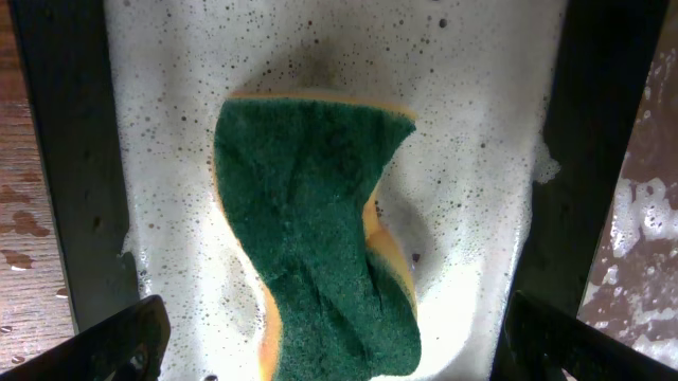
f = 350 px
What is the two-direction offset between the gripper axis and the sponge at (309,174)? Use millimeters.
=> 10 mm left and 26 mm up
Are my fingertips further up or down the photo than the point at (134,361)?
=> up
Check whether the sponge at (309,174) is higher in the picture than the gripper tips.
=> yes
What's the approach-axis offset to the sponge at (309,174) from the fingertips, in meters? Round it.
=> 0.04 m
